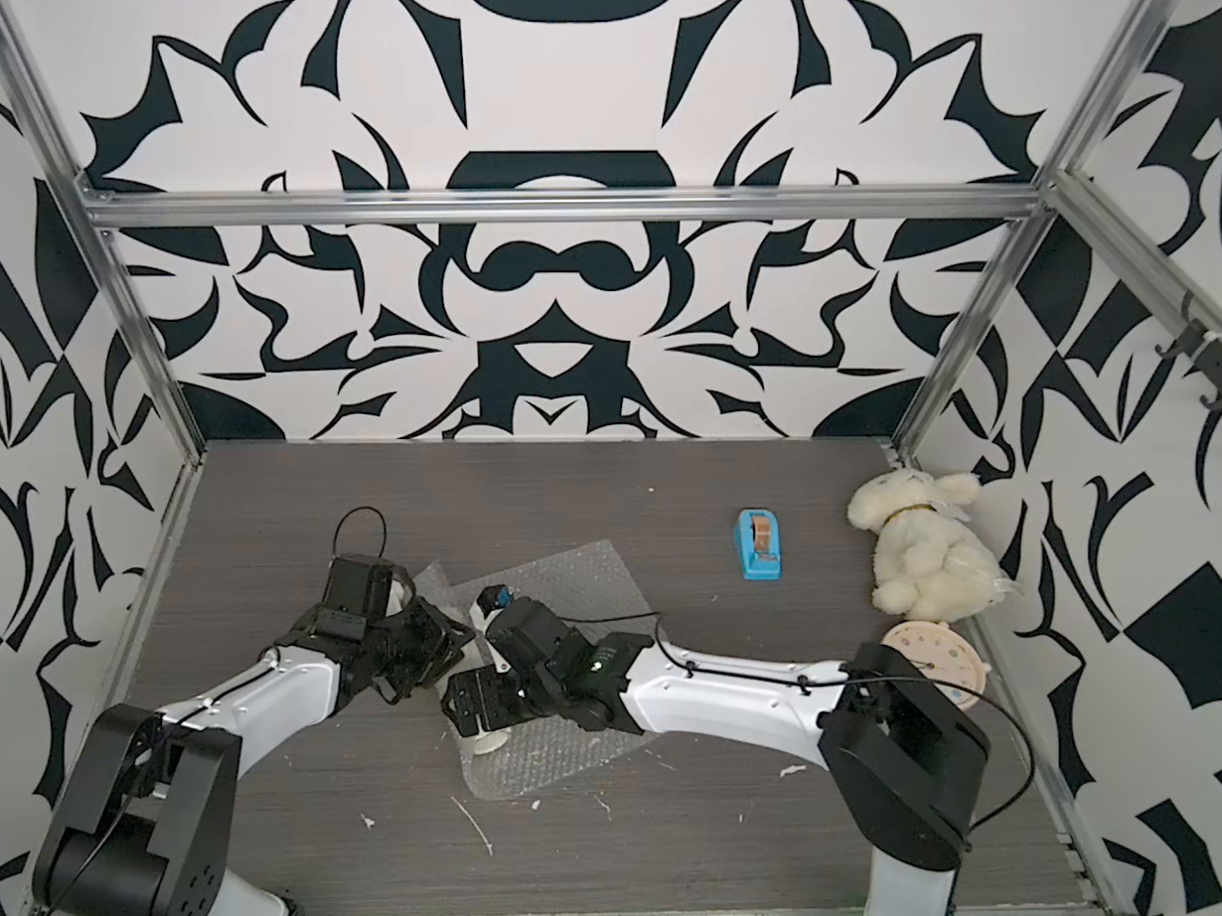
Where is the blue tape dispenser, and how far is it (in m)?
(759, 531), 1.064 m
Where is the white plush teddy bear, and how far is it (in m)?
(935, 562), 0.956 m
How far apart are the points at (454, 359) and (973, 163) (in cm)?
71.9
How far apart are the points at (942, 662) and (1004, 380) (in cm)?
40.2
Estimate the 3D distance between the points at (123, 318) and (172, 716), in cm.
76.0
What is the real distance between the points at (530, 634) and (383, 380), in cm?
63.3
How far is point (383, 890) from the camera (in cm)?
82.1
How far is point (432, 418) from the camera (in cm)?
124.1
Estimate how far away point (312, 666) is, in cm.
63.4
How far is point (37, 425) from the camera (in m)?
0.883
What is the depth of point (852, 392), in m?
1.200
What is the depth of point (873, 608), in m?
1.013
